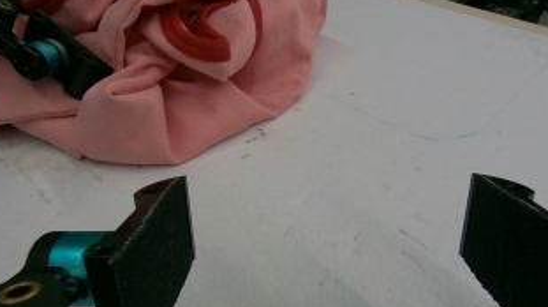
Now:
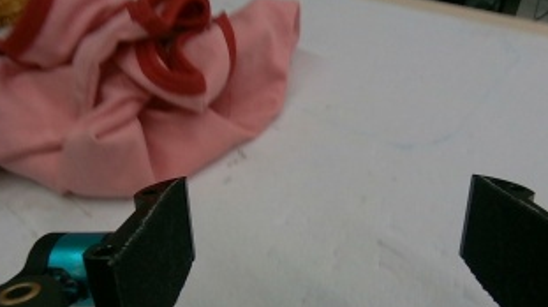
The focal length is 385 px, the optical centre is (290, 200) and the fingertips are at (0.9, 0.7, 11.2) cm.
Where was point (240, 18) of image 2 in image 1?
out of view
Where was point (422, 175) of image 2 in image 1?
[447, 168]
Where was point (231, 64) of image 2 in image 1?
[257, 38]
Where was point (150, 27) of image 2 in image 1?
out of view
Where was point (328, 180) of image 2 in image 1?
[350, 165]
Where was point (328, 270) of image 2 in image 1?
[348, 255]
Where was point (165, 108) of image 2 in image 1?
[187, 80]
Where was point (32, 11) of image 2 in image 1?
out of view
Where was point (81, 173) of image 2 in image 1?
[96, 137]
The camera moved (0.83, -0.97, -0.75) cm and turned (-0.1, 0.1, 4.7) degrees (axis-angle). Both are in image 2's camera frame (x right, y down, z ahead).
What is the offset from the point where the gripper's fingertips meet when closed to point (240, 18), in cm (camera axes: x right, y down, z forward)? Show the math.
Match in image 1: out of view, so can't triangulate
Estimated depth ~ 23.5 cm
Right of the camera = (x - centre x) * depth / focal length = (240 - 290) * 23.5 / 385 = -3.1 cm
Down from the camera = (y - centre y) * depth / focal length = (18 - 200) * 23.5 / 385 = -11.1 cm
Offset = (right, down, depth) - fingertips = (-3.1, -11.1, 23.5) - (0.9, 0.7, 11.2) = (-4.0, -11.8, 12.3) cm
Between the fingers? no
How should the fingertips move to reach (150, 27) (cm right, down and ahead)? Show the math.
Match in image 1: out of view, so can't triangulate
Estimated depth ~ 18.2 cm
Right of the camera = (x - centre x) * depth / focal length = (150 - 290) * 18.2 / 385 = -6.6 cm
Down from the camera = (y - centre y) * depth / focal length = (27 - 200) * 18.2 / 385 = -8.2 cm
Offset = (right, down, depth) - fingertips = (-6.6, -8.2, 18.2) - (0.9, 0.7, 11.2) = (-7.5, -8.9, 7.0) cm
Between the fingers? no
